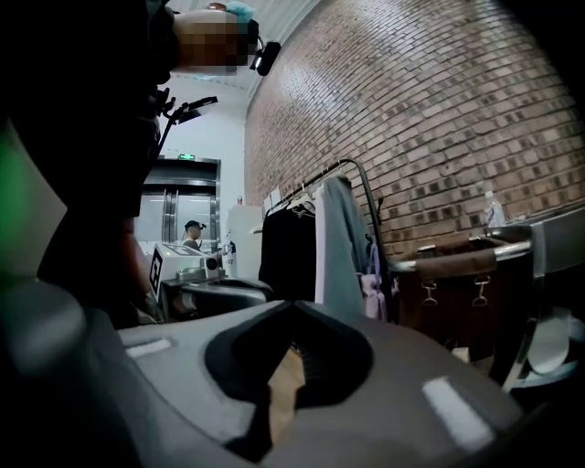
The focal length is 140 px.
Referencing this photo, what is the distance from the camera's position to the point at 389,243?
0.639m

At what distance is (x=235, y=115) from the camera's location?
2851 mm

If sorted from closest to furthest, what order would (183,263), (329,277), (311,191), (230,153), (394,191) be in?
(183,263) < (329,277) < (394,191) < (311,191) < (230,153)

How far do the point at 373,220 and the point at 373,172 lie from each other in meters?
0.376

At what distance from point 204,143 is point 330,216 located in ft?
11.462

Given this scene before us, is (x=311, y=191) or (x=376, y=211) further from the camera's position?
(x=311, y=191)

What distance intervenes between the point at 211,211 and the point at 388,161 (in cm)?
289.5

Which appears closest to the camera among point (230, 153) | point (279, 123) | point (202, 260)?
point (202, 260)

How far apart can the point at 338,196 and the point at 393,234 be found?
40.4 cm

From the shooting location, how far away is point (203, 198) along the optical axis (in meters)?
2.471

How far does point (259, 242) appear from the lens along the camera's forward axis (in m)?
1.889

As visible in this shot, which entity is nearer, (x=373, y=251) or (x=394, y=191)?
(x=373, y=251)

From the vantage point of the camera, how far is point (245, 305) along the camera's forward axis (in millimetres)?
119

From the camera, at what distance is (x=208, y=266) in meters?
0.182

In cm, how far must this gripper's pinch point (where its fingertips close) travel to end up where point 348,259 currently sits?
29.1

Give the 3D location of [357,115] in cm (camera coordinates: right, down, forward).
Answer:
(41.5, -78.5, 70.3)

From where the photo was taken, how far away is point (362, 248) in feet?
1.719

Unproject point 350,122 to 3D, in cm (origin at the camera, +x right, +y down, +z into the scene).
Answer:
(37.8, -76.6, 75.5)

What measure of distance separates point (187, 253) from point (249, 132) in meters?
3.418

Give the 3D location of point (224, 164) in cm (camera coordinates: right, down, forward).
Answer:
(-152.5, -151.8, 261.9)

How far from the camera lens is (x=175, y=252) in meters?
0.159

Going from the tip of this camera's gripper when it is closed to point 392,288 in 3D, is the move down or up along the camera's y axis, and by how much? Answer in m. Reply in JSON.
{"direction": "down", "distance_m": 0.154}

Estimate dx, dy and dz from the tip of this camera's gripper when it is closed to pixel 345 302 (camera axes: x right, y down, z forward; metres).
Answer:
(0.146, 0.133, 0.239)

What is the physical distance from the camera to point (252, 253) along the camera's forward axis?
71.82 inches

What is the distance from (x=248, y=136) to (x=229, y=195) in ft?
4.784

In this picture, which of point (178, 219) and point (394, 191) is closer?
point (394, 191)

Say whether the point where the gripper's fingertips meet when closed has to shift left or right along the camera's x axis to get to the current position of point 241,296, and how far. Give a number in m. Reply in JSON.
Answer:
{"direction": "left", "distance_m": 0.044}
